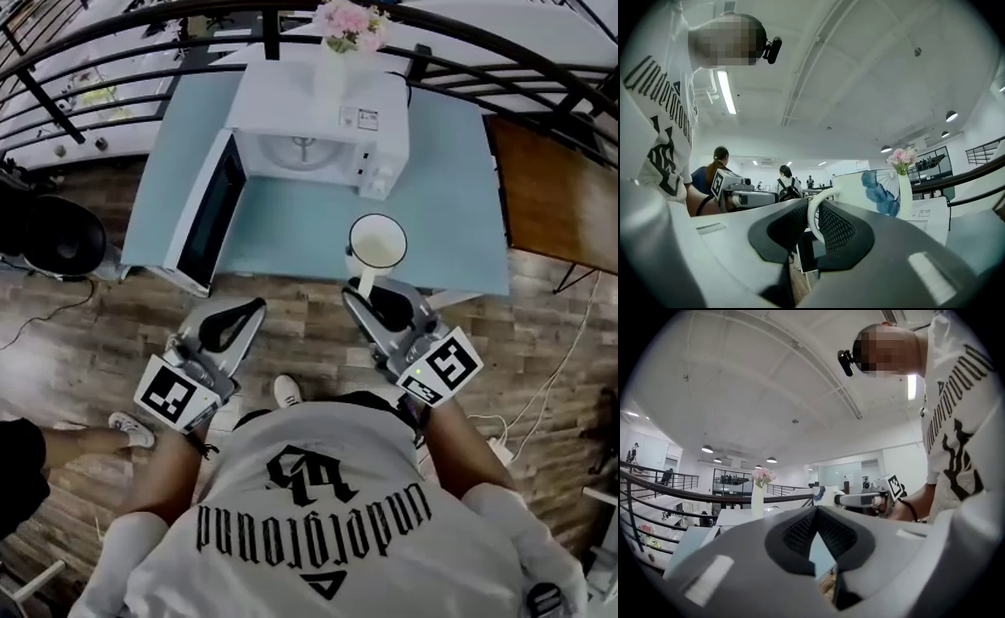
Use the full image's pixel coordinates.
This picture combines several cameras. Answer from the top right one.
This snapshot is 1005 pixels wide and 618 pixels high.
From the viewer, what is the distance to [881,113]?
331.5 centimetres

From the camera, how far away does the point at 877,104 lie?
9.481ft

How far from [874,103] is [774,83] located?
10.945 feet

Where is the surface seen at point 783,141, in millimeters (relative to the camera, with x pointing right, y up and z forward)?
(-1066, 440, 3403)

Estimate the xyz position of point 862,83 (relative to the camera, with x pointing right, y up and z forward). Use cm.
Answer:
(140.4, 201.7, 214.0)

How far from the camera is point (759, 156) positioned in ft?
9.93

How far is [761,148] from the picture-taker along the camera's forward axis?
10.094 ft

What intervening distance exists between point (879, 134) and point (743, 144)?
641.2 cm

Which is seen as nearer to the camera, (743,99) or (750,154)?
(743,99)

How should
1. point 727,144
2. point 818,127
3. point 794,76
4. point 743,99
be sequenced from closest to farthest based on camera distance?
1. point 794,76
2. point 743,99
3. point 727,144
4. point 818,127

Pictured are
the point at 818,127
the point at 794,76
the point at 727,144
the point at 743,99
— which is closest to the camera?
the point at 794,76

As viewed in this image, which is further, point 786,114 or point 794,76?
point 786,114

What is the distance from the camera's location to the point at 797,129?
12.044 ft

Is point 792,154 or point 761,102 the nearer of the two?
point 761,102

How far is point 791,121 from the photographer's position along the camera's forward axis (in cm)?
351.4

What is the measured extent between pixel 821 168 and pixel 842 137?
8.315ft

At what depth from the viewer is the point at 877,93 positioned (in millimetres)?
2422

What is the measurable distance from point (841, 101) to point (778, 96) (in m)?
1.96

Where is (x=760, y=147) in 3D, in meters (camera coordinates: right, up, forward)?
(-1.811, 0.218, 3.064)

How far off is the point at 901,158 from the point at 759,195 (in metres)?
0.52

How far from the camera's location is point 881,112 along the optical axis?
3234 millimetres

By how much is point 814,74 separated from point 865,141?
14.133ft

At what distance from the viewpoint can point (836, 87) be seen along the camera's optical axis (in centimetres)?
230.4
